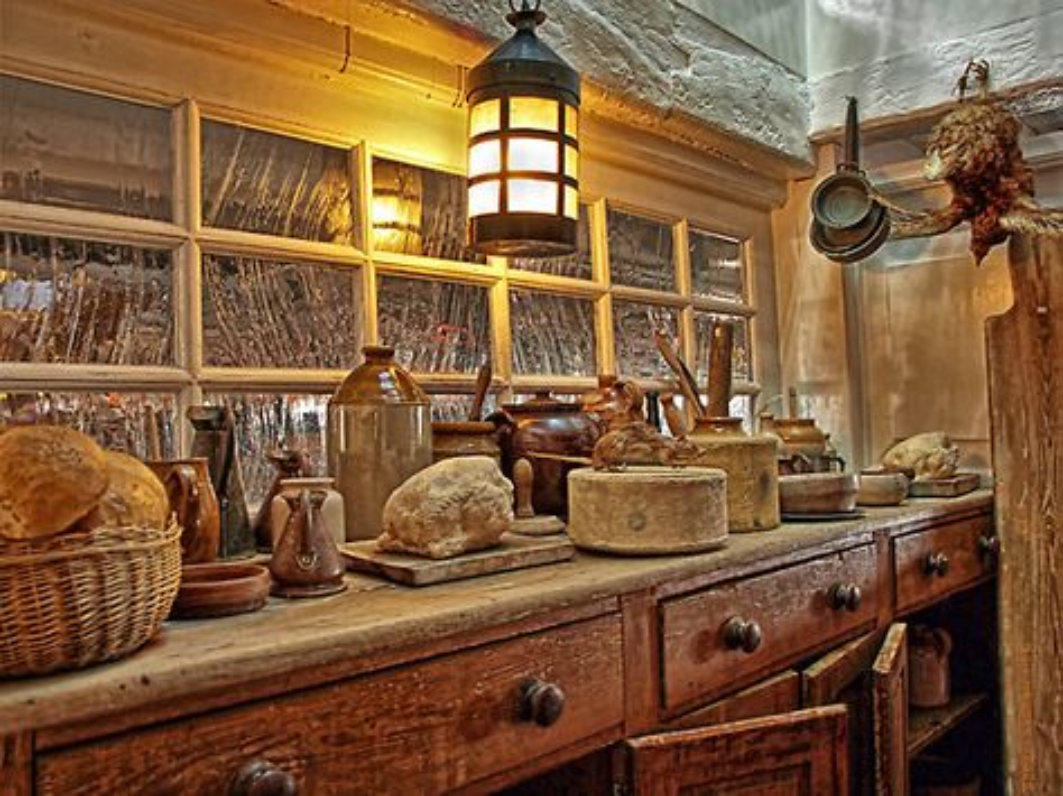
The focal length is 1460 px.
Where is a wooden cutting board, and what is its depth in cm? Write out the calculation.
Pixel: (458, 563)
Opposite edges: (348, 566), (575, 550)
Size in pixels = √((575 − 348)² + (566 − 550)²) = 228 px
Actual size ≈ 39.3 cm
Depth = focal length × actual size ÷ size in pixels = 1460 × 39.3 ÷ 228 = 251.7 cm
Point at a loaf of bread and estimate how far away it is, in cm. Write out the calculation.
Pixel: (131, 496)
Opposite edges: (104, 451), (155, 528)
Size in pixels = √((155 − 104)² + (528 − 451)²) = 92 px
Actual size ≈ 13.2 cm
Depth = focal length × actual size ÷ size in pixels = 1460 × 13.2 ÷ 92 = 209.5 cm
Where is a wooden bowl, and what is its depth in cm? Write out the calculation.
Pixel: (220, 590)
Opposite edges: (176, 599), (270, 581)
Size in pixels = √((270 − 176)² + (599 − 581)²) = 96 px
Actual size ≈ 14.6 cm
Depth = focal length × actual size ÷ size in pixels = 1460 × 14.6 ÷ 96 = 222.0 cm
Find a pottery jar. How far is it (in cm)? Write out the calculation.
Pixel: (375, 438)
Opposite edges: (362, 537), (389, 348)
Size in pixels = √((389 − 362)² + (537 − 348)²) = 191 px
Actual size ≈ 36.7 cm
Depth = focal length × actual size ÷ size in pixels = 1460 × 36.7 ÷ 191 = 280.5 cm
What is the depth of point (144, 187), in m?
2.84
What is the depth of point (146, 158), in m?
2.85
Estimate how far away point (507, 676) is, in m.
2.31
